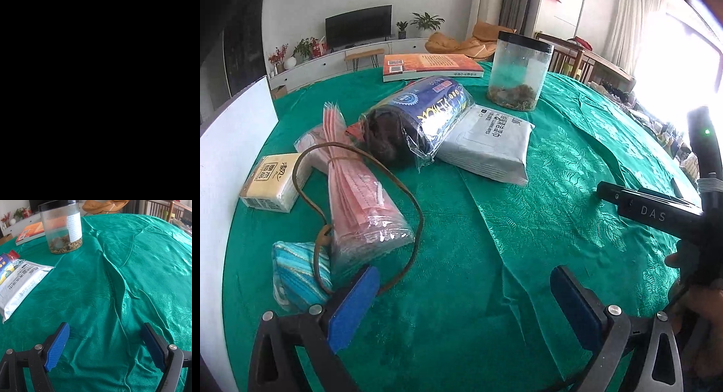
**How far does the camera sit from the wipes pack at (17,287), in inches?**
5.6 in

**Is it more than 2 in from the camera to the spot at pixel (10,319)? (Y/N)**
Y

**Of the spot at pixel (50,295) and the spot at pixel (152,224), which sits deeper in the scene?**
the spot at pixel (152,224)

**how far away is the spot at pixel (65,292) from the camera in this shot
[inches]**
5.9 in

